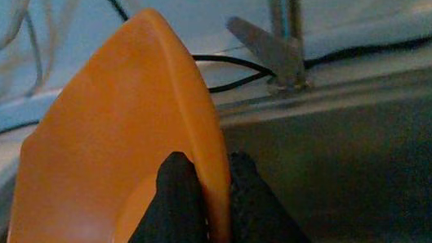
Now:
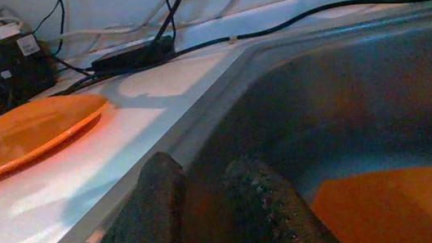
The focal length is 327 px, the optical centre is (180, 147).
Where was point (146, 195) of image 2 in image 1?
on the gripper
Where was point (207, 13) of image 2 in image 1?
[14, 90]
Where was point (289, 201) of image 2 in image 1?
on the gripper
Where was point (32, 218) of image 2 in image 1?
out of view
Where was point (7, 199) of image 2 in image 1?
out of view
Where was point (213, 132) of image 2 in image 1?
out of view
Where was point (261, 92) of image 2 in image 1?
hidden
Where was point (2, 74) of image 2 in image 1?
out of view
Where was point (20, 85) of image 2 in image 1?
out of view
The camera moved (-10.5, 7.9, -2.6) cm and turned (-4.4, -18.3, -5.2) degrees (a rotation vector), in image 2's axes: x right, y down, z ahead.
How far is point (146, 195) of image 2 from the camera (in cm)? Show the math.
In image 1: it moves with the camera, so can't triangulate
Depth ≈ 7.6 cm
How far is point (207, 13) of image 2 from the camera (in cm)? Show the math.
In image 1: (14, 90)
Lens distortion: small
Corrected for the turn = (14, 90) rotated by (4.4, 18.3, 5.2) degrees = (135, 61)
Parallax in x = 135 − 207 = -72 px
Pixels from centre = 135 − 180 = -45 px
Depth = (focal length × move right − pixels from centre × move ahead) / parallax = (327 × (-10.5) − (-45) × (-2.6)) / (-72) = (-3433.5 − 117) / (-72) = -3550.5 / (-72) = 49.3 cm
